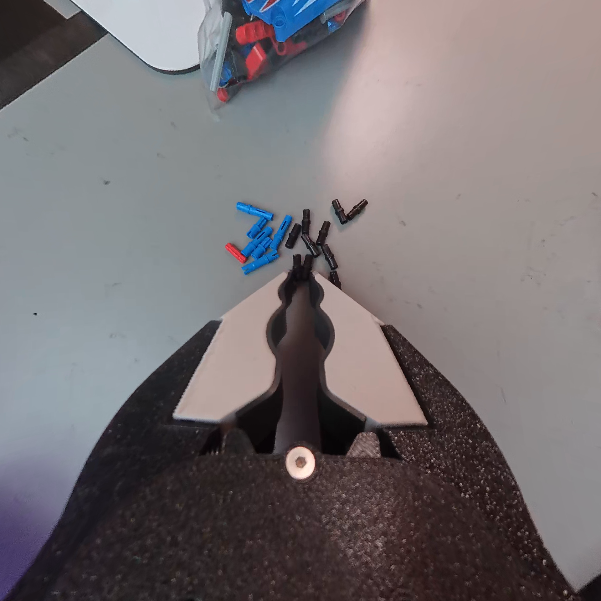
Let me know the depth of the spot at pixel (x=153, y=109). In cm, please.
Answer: Roughly 17.7 centimeters from the viewpoint.
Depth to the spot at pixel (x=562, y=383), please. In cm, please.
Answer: Somewhere near 14.4 centimeters.
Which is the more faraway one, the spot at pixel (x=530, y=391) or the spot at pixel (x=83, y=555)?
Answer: Probably the spot at pixel (x=530, y=391).
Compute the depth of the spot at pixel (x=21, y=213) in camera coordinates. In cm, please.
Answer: 15.9 centimeters or so.
